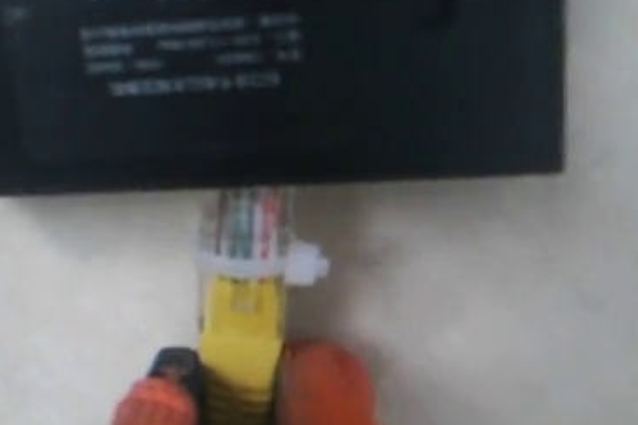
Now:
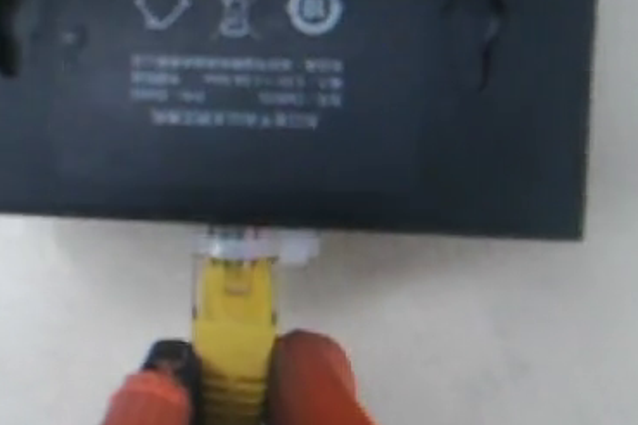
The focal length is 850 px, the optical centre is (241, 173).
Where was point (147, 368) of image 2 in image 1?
on the gripper
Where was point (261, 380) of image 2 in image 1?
moved
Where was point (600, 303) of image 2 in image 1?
out of view
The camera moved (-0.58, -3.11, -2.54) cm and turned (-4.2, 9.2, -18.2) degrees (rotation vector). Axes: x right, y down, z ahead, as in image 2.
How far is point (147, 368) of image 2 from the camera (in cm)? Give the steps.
Same point in image 1: it moves with the camera, so can't triangulate
Estimated depth ≈ 10.5 cm
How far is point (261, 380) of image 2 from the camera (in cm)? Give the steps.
Same point in image 1: it moved, so can't triangulate
Estimated depth ≈ 11.0 cm
